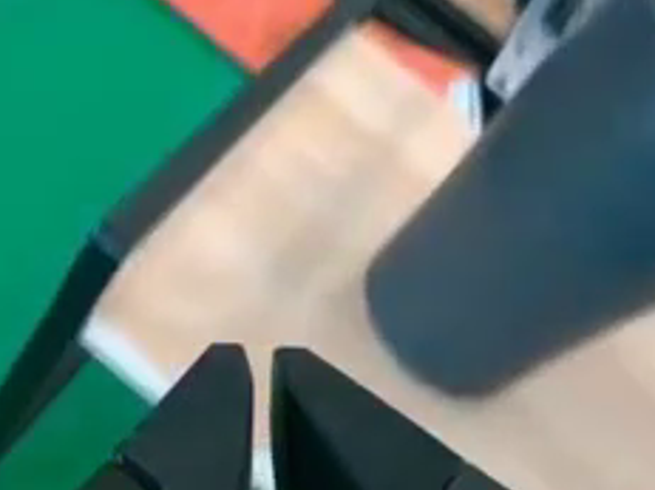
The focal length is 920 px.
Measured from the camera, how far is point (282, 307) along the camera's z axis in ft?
0.93

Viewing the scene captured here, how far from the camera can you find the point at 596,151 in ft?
0.74

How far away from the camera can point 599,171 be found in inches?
8.94

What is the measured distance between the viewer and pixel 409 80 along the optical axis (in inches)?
15.20

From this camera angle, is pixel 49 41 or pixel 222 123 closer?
pixel 222 123

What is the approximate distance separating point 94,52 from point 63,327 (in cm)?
30.5

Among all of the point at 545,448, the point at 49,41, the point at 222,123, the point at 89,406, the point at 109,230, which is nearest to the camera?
the point at 109,230

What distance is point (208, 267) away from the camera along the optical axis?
0.910 feet

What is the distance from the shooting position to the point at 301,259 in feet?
0.98

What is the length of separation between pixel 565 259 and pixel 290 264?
8.7cm

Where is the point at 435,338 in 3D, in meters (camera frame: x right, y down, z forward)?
(0.031, 0.028, 0.285)

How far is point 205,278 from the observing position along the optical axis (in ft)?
0.90

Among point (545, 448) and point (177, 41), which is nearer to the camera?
point (545, 448)

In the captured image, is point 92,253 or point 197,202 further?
point 197,202

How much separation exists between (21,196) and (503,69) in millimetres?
383

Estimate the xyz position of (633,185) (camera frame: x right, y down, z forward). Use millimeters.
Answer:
(69, -14, 223)

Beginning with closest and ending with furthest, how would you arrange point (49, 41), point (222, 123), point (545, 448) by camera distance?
point (222, 123) → point (545, 448) → point (49, 41)

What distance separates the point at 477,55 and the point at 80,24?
0.30 meters

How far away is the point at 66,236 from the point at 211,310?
194 mm

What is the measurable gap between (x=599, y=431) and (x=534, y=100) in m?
0.14

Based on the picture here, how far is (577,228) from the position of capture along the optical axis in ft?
0.78

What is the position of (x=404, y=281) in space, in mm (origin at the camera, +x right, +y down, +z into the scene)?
(22, 11, 289)

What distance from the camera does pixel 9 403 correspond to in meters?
0.29
